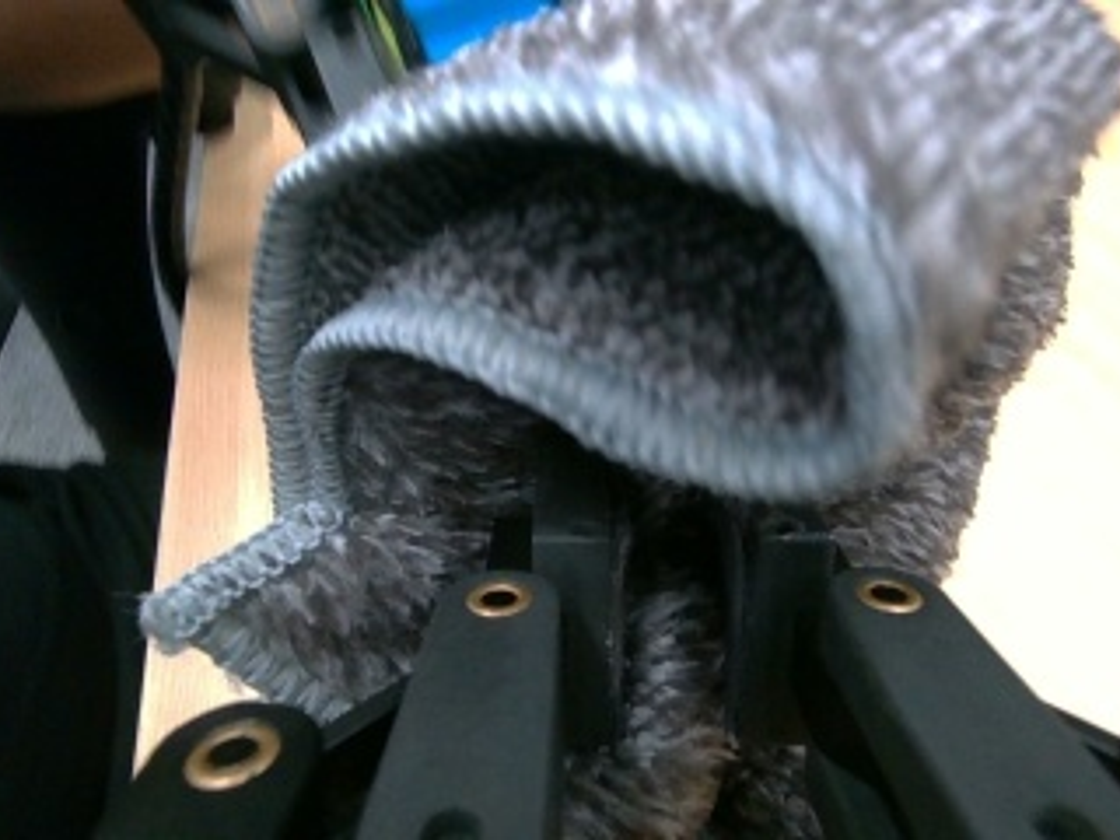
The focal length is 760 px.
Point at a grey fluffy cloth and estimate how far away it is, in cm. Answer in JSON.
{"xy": [677, 236], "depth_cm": 6.7}
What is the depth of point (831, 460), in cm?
6.0
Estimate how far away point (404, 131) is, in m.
0.07
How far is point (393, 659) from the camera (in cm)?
9.2
